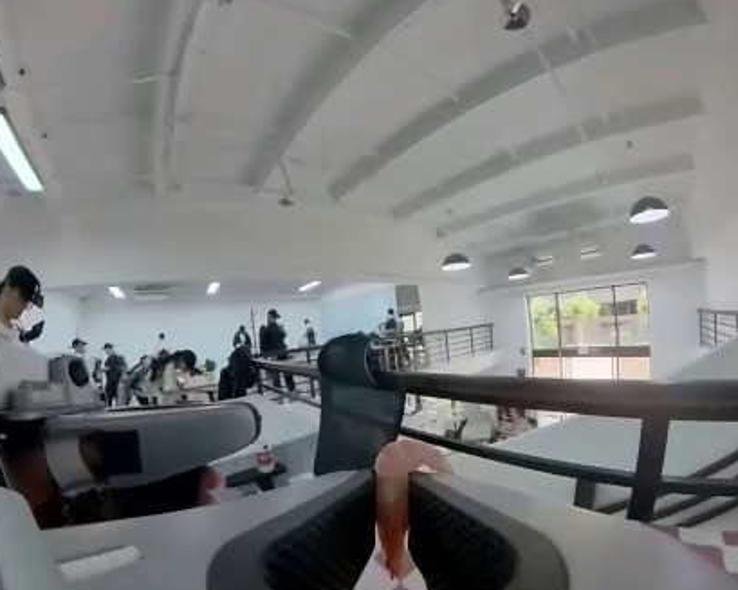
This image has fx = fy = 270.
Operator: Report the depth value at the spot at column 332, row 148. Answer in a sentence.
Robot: From where the picture was taken, the spot at column 332, row 148 is about 3.52 m away.
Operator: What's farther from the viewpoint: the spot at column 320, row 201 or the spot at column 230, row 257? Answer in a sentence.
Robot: Of the pair the spot at column 320, row 201 and the spot at column 230, row 257, the one farther out is the spot at column 320, row 201.
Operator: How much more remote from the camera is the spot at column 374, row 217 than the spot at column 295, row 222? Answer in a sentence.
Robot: The offset in depth of the spot at column 374, row 217 relative to the spot at column 295, row 222 is 0.81 m.
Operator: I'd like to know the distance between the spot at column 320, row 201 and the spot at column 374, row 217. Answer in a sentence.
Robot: The spot at column 374, row 217 lies at a distance from the spot at column 320, row 201 of about 1.09 m.
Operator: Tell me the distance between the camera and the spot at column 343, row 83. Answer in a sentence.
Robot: The spot at column 343, row 83 lies at roughly 2.45 m from the camera.
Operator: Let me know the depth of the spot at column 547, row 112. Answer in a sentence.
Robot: The estimated depth of the spot at column 547, row 112 from the camera is 2.70 m.
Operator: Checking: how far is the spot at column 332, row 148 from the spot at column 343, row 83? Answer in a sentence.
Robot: The direct distance between the spot at column 332, row 148 and the spot at column 343, row 83 works out to 1.10 m.
